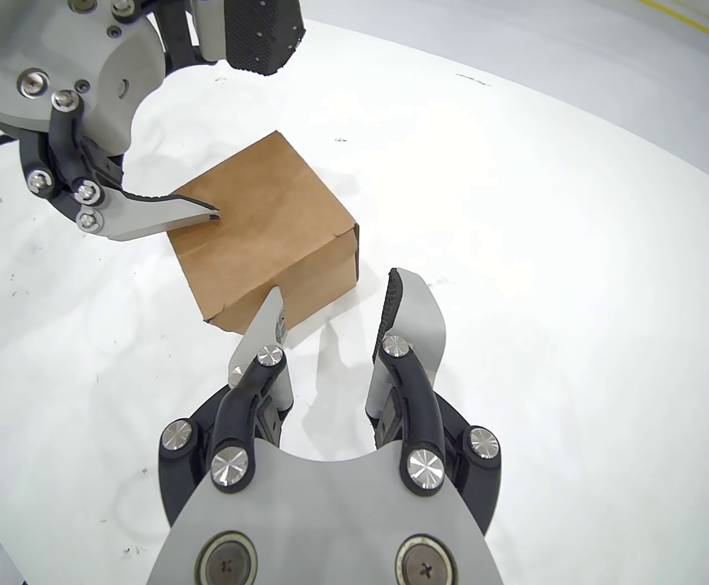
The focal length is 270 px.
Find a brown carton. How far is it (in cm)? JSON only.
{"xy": [281, 230], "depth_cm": 12.7}
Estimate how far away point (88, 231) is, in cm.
10.4
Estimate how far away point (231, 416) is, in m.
0.067
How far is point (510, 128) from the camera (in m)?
0.229
